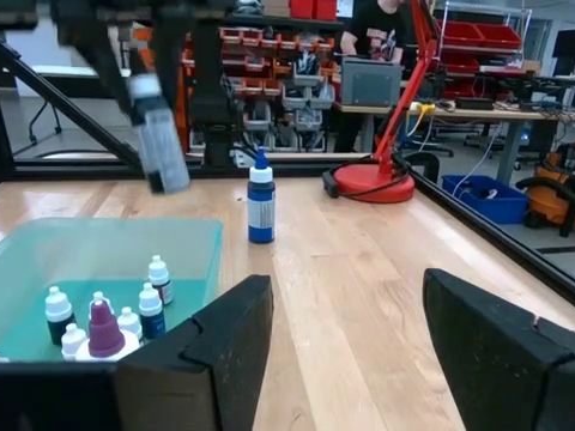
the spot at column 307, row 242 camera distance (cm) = 49
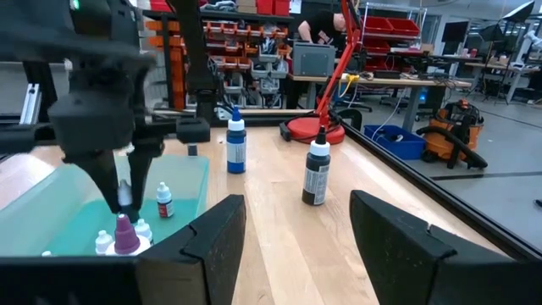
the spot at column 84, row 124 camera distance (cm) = 20
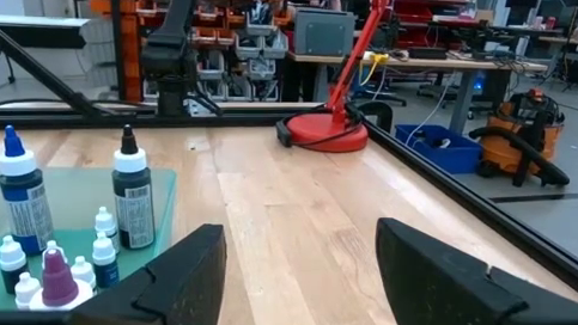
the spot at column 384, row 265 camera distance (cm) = 10
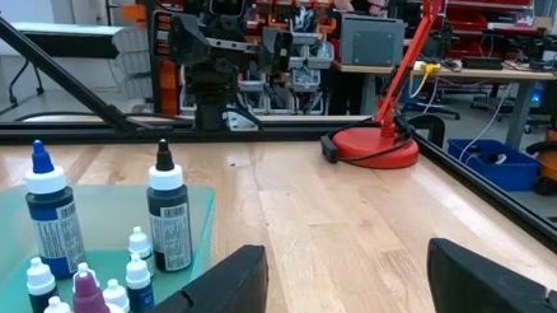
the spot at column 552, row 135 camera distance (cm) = 242
